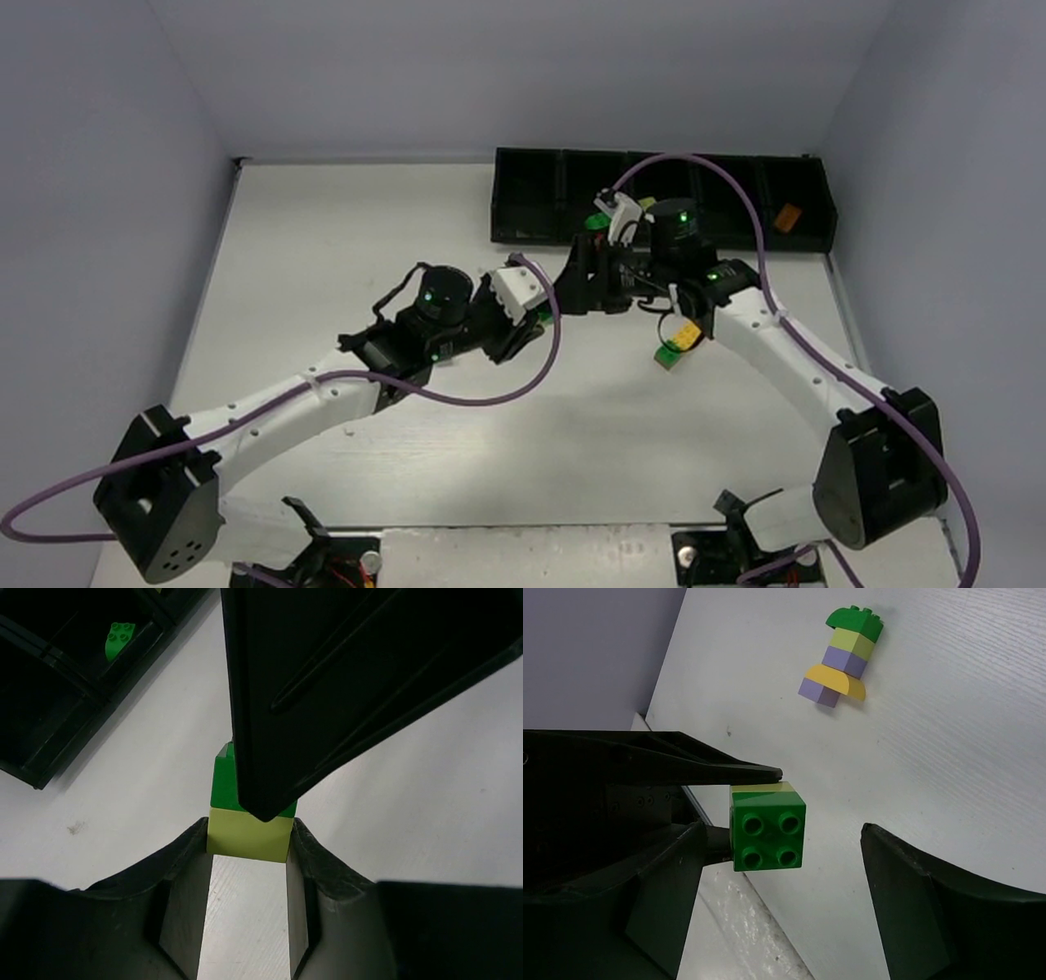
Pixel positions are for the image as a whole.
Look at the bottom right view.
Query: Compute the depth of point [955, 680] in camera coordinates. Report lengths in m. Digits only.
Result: 0.278
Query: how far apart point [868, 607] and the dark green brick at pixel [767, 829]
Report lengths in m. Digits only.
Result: 0.298
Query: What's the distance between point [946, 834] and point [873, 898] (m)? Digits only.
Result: 0.183
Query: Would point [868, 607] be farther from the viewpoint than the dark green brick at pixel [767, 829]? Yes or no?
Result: yes
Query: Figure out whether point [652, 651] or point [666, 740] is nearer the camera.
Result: point [666, 740]
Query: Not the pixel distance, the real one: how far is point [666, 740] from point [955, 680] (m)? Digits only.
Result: 0.242
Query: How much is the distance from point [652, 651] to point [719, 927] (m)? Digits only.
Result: 0.547
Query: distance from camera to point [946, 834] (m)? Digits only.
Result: 0.281
